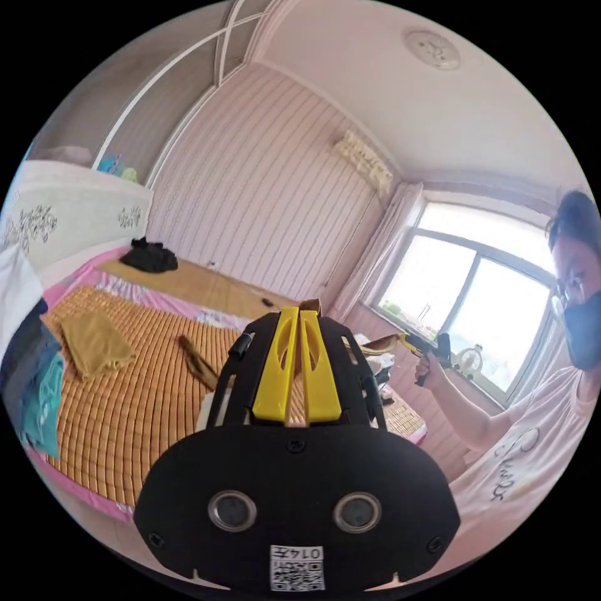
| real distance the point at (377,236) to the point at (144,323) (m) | 3.05 |
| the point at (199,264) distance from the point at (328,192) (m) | 1.91 |
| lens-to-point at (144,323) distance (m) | 0.65 |
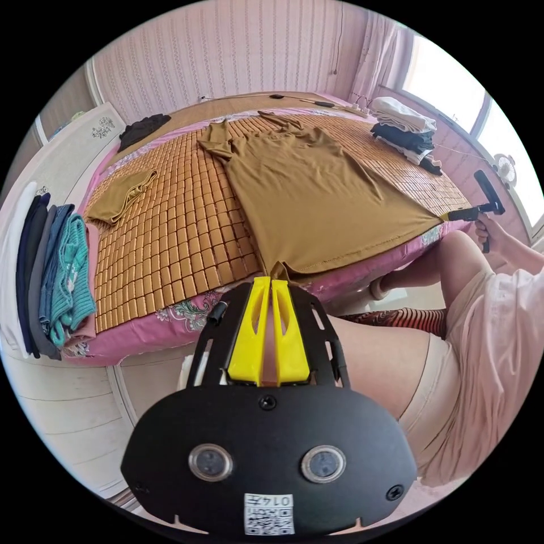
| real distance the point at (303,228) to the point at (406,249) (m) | 0.33 |
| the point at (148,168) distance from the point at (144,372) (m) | 1.16 |
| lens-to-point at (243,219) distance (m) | 0.34 |
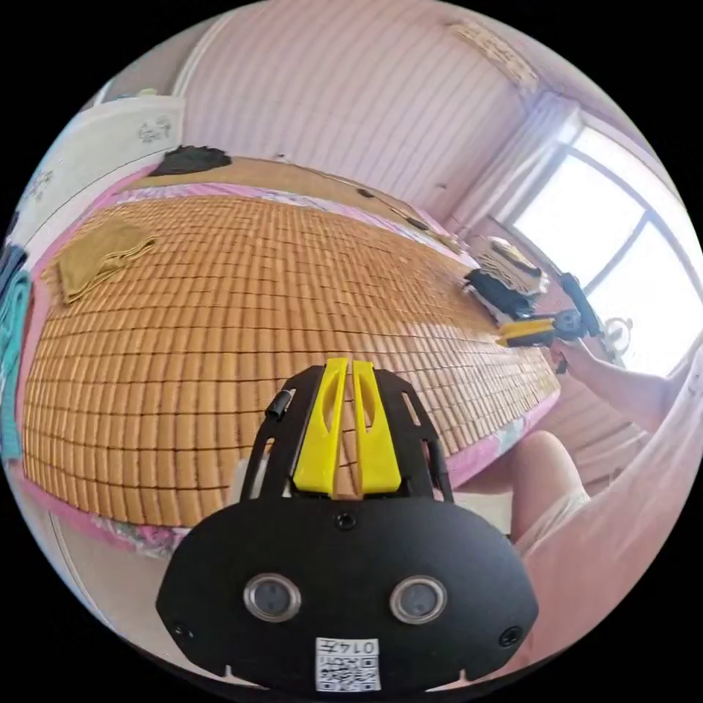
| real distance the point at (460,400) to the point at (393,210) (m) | 1.34 |
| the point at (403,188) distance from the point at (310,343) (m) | 2.20 |
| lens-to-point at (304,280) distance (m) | 0.41 |
